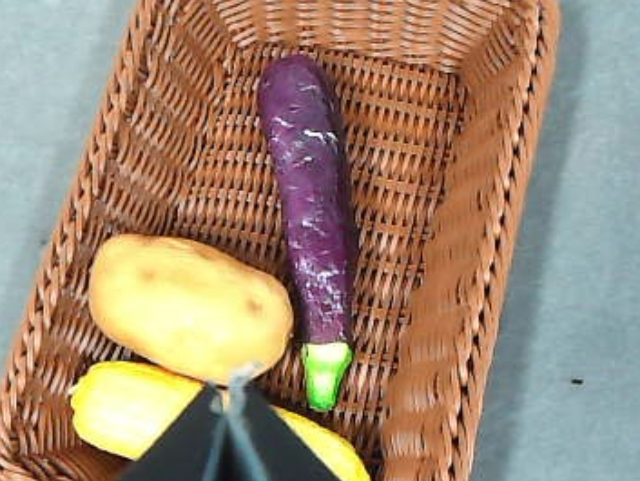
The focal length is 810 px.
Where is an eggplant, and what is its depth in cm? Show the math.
Location: (310, 218)
Endpoints: (290, 57), (342, 384)
Span in the image = sqrt((342 - 290)**2 + (384 - 57)**2) = 331 px
Physical span ~ 15.6 cm
Distance from the camera = focal length * physical span / span in the image = 810 * 15.6 / 331 = 38.2 cm
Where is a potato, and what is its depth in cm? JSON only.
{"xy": [189, 305], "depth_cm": 34.2}
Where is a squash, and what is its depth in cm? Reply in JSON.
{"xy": [142, 409], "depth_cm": 34.8}
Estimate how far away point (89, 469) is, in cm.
35.5
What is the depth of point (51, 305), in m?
0.350
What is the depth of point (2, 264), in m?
0.439
